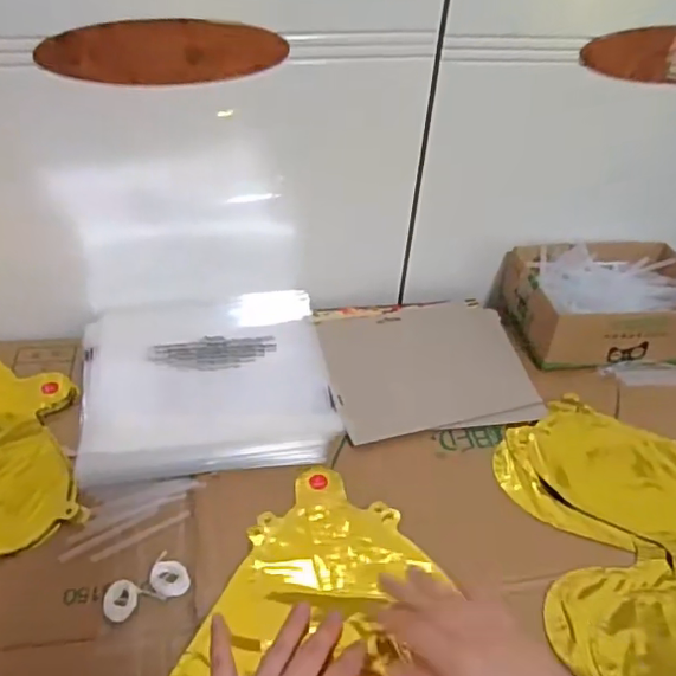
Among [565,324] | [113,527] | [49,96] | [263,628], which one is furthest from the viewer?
[565,324]

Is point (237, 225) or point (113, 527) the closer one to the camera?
point (113, 527)

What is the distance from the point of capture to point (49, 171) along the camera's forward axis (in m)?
0.612

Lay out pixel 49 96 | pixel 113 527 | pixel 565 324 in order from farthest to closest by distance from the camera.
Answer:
pixel 565 324, pixel 49 96, pixel 113 527

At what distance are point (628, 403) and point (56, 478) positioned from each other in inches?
20.98

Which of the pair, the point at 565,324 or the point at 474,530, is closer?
the point at 474,530

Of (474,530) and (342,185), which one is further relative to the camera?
(342,185)

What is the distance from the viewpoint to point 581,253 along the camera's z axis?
72.9cm

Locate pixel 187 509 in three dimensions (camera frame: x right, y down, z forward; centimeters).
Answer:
(-12.1, 13.8, 53.7)

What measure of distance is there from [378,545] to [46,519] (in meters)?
0.259

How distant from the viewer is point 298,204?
678 millimetres

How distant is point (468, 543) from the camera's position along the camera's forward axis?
0.525 m

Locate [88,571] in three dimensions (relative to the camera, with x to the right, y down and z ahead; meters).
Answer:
(-0.184, 0.172, 0.491)

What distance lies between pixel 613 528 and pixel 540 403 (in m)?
0.141

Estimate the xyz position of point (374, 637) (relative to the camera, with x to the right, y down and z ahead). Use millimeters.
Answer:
(26, 210, 469)

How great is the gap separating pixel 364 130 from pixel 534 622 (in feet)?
1.468

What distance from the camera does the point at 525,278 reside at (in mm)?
718

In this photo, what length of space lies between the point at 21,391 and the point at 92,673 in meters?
0.278

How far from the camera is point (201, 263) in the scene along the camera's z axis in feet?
2.233

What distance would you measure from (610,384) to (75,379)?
527mm

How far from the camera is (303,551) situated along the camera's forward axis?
51.3 cm

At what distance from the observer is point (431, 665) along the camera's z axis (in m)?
0.390

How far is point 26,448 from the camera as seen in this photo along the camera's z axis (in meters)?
0.563
